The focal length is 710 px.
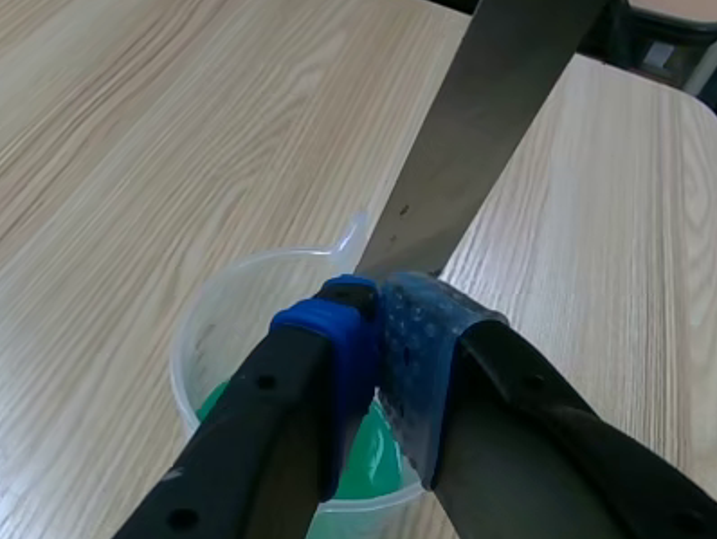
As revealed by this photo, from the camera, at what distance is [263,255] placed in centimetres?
23.7

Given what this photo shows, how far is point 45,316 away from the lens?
30.0 cm

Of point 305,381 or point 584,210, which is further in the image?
point 584,210

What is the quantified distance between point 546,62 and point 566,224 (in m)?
0.288

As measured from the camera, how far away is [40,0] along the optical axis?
0.449 metres

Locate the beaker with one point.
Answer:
[226,339]

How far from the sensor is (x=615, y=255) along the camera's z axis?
40.4 centimetres

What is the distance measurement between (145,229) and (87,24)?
0.600ft

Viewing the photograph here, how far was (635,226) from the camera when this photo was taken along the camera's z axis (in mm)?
424

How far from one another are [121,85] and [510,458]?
38.2cm

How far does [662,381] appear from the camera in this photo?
35.2 cm

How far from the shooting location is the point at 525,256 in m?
0.387

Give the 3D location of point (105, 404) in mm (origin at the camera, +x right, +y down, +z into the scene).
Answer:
(-102, 55, 279)

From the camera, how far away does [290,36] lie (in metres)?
0.480

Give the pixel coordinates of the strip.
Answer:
[532, 33]

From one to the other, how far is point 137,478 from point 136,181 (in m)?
0.164

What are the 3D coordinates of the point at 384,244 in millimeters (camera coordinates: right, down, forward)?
(6, -6, 166)

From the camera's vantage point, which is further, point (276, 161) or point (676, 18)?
point (676, 18)

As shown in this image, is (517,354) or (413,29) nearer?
(517,354)
